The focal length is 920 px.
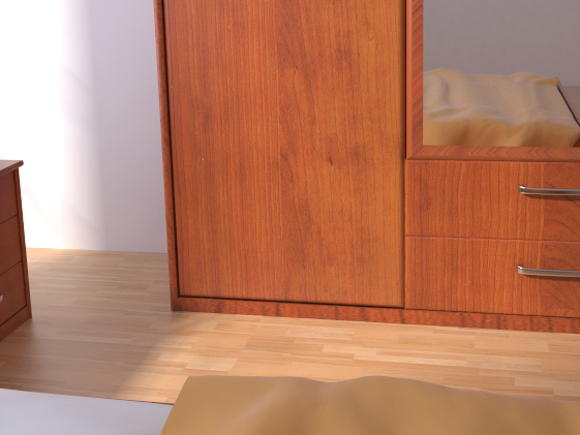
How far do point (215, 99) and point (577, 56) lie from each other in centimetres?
87

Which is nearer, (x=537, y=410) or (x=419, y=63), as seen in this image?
(x=537, y=410)

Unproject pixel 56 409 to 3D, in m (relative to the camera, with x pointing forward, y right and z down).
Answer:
(1.29, -0.32, 0.27)

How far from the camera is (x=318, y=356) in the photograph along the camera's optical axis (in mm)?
2174

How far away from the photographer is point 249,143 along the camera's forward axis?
230 centimetres

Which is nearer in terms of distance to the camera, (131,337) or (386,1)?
(386,1)

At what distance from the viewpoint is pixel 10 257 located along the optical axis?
2.33 meters

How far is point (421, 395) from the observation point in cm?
125

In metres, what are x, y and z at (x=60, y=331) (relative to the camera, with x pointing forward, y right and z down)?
(2.36, -0.59, 0.29)

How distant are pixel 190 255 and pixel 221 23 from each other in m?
0.61

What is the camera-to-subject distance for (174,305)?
2.46 m

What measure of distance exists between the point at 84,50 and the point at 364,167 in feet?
3.49

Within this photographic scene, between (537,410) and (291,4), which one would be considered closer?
(537,410)

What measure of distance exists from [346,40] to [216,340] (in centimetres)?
80

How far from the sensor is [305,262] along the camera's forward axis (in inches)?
92.8

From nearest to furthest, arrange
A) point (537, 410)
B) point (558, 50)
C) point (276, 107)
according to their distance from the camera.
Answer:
point (537, 410)
point (558, 50)
point (276, 107)

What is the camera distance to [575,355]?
215cm

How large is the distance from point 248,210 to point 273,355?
0.38 metres

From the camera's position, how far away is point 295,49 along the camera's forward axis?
86.8 inches

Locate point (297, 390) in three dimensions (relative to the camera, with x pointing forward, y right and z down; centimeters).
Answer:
(126, 1, 23)

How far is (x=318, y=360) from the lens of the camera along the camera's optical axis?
2.16 metres

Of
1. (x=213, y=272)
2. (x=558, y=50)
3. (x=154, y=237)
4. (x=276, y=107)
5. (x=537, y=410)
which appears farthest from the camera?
(x=154, y=237)

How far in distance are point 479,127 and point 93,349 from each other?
107cm
